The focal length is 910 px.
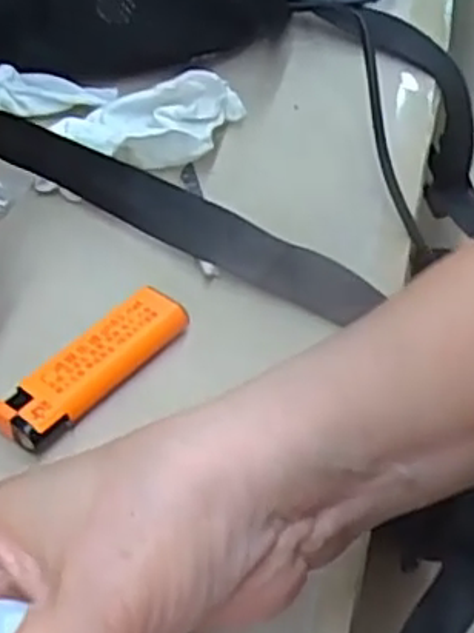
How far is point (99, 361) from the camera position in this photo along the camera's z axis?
13.13 inches

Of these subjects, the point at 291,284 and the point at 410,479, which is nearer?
the point at 410,479

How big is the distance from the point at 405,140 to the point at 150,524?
0.991 ft

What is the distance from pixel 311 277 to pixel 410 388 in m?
0.126

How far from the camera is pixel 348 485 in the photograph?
0.815ft

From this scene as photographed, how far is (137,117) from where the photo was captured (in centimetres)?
44.4

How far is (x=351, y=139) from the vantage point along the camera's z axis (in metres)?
0.467

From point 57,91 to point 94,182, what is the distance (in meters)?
0.103

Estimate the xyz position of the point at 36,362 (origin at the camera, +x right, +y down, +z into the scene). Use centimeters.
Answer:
(-7.6, 1.7, 34.4)

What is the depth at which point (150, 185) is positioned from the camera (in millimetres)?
395

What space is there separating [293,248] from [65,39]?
19.1cm

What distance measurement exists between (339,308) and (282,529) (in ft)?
0.472

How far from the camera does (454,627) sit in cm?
42.4

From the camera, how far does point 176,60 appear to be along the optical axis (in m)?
0.496

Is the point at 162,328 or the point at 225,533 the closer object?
the point at 225,533

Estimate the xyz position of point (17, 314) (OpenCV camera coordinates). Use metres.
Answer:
(-0.087, -0.001, 0.359)

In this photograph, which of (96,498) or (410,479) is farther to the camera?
(410,479)

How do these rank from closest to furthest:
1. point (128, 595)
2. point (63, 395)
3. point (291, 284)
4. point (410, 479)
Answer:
point (128, 595)
point (410, 479)
point (63, 395)
point (291, 284)

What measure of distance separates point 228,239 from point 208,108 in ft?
0.308

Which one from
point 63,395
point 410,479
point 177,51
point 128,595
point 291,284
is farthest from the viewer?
point 177,51

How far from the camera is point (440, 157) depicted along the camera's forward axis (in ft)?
1.704

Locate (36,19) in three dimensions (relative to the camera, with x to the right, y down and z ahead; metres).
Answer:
(-0.106, -0.157, 0.467)

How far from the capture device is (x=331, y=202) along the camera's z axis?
422mm
